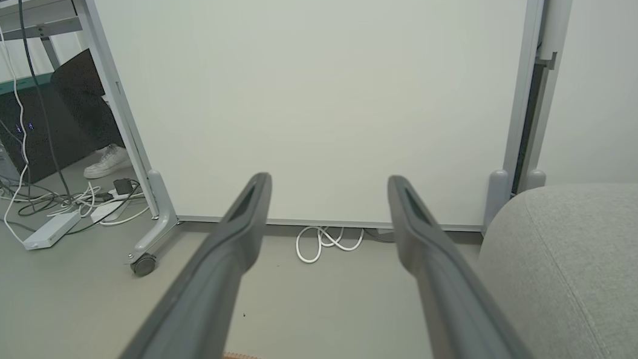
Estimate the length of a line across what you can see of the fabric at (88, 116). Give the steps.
True size ≈ 43.0 cm
Opposite edges: (68, 61), (101, 148)
Size in the image = sqrt((101 - 68)^2 + (148 - 61)^2) = 93 px
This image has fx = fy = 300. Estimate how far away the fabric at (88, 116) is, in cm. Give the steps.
Depth = focal length * true size / size in the image = 300 * 43.0 / 93 = 138.7 cm
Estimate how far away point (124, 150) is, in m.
1.606
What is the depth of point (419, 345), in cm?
58.1
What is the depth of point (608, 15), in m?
0.513
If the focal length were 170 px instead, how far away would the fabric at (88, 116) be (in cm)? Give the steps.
Depth = focal length * true size / size in the image = 170 * 43.0 / 93 = 78.6 cm
